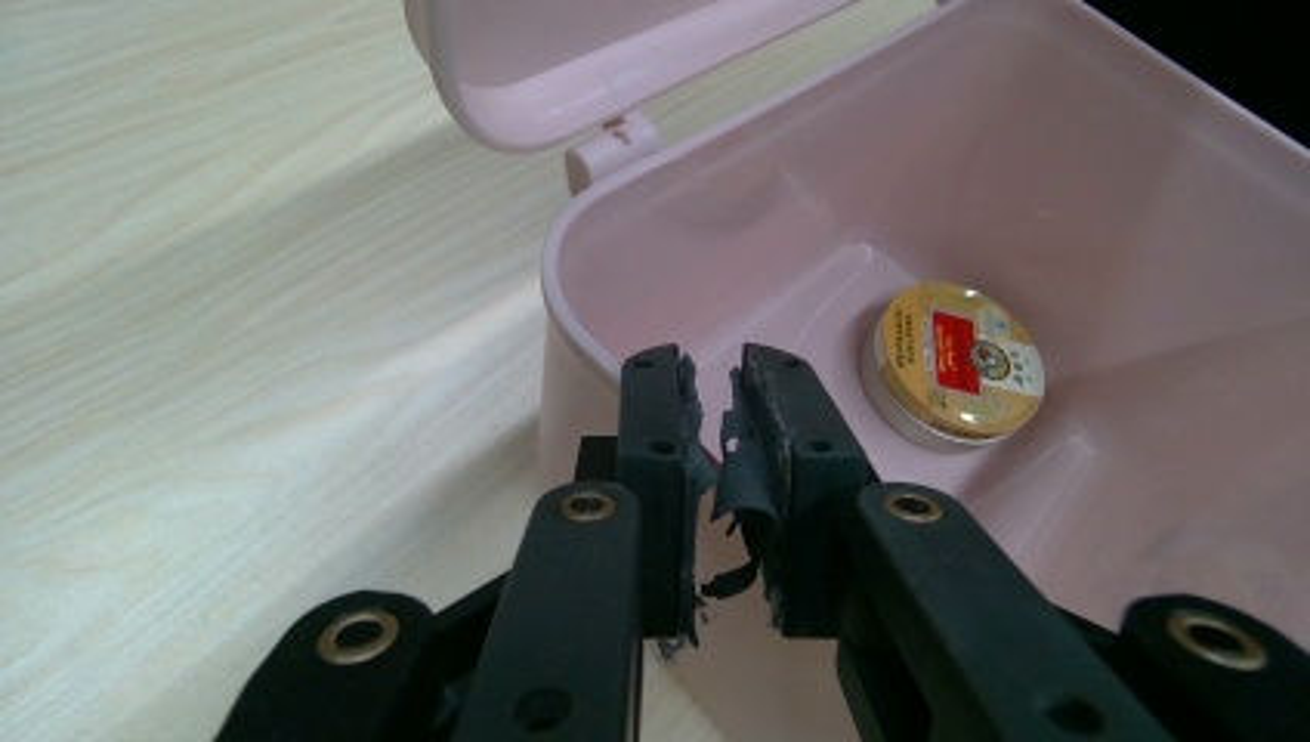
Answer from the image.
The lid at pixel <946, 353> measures 69 mm across.
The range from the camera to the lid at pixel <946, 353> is 265 mm.
